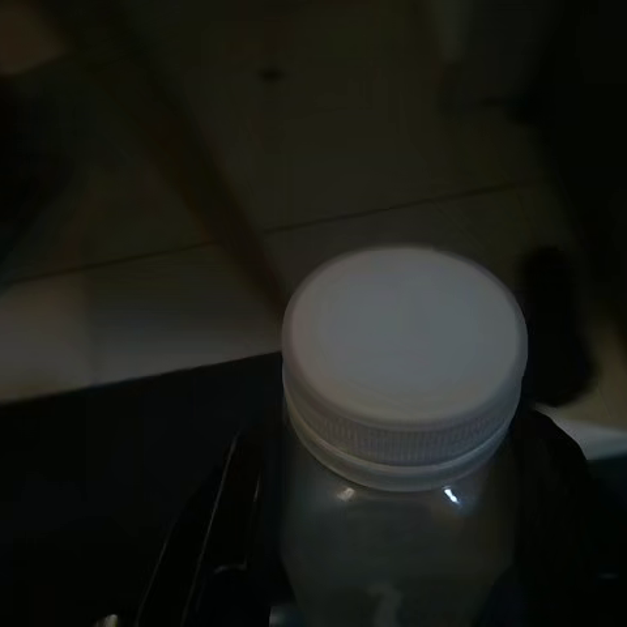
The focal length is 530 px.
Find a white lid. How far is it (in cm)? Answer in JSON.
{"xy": [406, 340], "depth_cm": 7.6}
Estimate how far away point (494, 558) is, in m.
0.086
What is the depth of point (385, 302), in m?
0.082
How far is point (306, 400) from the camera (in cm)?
7.3
